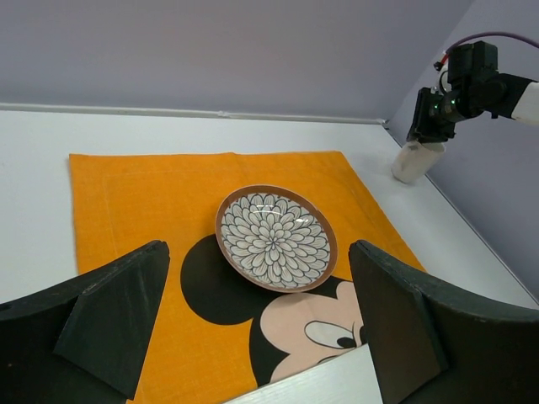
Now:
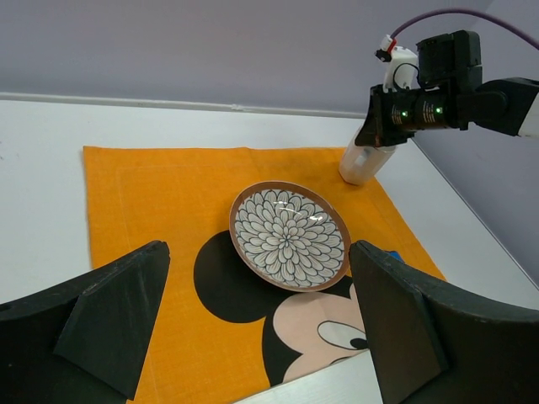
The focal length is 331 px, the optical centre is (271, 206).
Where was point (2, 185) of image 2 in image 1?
out of view
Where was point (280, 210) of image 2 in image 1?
[267, 214]
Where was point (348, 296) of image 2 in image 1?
[334, 296]
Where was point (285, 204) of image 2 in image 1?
[271, 207]
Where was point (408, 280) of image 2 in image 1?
on the gripper
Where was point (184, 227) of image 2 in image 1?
[170, 232]
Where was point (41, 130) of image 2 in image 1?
[27, 138]
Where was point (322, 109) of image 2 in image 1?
[308, 115]
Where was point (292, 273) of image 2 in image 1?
[279, 275]
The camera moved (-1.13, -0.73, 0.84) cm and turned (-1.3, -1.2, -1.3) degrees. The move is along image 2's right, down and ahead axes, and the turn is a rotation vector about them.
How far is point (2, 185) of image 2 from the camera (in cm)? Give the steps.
Match in image 1: out of view, so can't triangulate
Depth ≈ 44.2 cm
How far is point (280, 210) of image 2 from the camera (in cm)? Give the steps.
Match in image 1: (267, 214)
Lens distortion: small
With the camera's turn undone = (267, 214) rotated by (1.3, 1.2, 1.3) degrees = (274, 206)
Disparity in x = 274 − 280 = -6 px, too small to triangulate
Depth ≈ 56.9 cm
